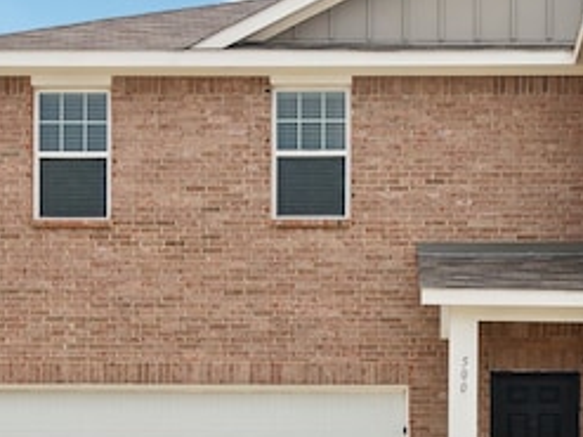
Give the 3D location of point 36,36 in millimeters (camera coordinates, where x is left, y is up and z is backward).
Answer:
(3055, 2191, -20708)

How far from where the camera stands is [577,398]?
19456 millimetres

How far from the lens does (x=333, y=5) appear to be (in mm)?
20258

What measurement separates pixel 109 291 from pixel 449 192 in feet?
13.6

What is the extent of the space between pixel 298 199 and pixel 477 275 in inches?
102

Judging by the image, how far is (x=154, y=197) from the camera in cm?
2017

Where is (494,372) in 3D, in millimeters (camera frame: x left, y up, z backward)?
(-2334, -1769, -19529)

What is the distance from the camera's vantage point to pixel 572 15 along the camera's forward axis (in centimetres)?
2005

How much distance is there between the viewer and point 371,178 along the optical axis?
784 inches

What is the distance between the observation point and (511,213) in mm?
19803

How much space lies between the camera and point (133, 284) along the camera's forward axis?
20.1m

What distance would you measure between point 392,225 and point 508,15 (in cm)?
289

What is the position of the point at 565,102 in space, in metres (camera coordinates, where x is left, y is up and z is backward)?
(-3.22, 1.36, -19.78)

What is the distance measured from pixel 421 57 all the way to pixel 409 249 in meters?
2.24

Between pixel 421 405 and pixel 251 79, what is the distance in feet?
14.1

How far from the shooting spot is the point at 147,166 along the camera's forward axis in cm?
2018

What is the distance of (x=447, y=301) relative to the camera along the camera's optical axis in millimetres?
18169

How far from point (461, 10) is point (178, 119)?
360cm
